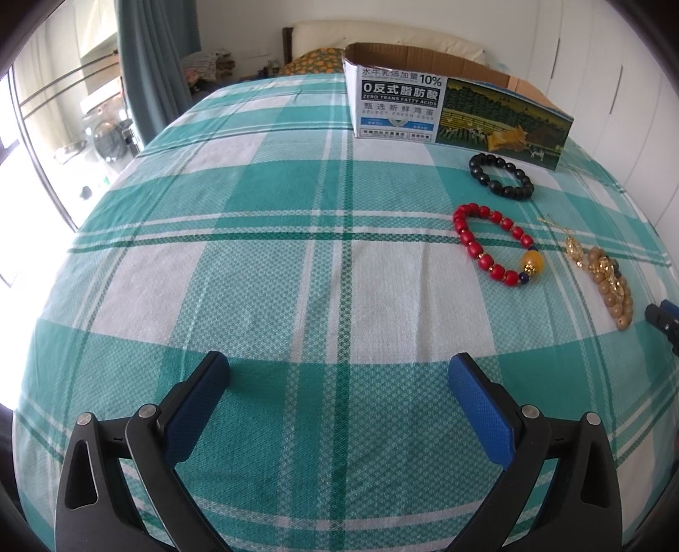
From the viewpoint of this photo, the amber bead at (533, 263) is 13 cm away.
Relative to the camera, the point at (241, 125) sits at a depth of 28 cm.
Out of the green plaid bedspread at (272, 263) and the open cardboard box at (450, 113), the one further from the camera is the open cardboard box.
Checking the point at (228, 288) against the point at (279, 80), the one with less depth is the point at (228, 288).
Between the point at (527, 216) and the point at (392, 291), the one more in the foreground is the point at (392, 291).
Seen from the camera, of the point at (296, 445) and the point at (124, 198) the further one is the point at (124, 198).
